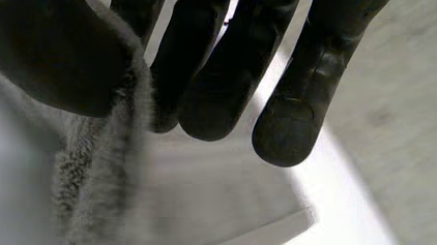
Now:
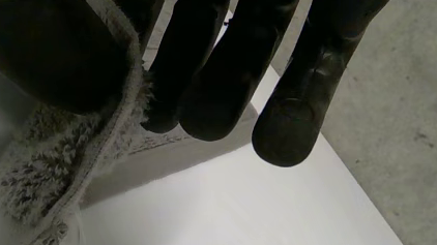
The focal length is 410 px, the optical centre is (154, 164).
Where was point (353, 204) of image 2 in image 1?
out of view
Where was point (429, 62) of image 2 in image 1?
out of view
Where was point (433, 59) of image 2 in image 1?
out of view
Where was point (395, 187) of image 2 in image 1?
out of view
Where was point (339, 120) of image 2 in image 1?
[398, 202]
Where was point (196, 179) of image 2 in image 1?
out of view
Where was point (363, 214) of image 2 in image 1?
out of view
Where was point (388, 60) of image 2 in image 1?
out of view
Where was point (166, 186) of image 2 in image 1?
out of view
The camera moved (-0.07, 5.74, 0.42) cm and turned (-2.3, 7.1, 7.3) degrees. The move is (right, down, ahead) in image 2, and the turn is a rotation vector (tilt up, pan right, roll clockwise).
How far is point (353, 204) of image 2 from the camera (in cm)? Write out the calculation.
In image 1: out of view, so can't triangulate
Estimated depth ≈ 54.5 cm
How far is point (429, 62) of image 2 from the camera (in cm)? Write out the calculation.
In image 1: out of view, so can't triangulate
Estimated depth ≈ 54.7 cm
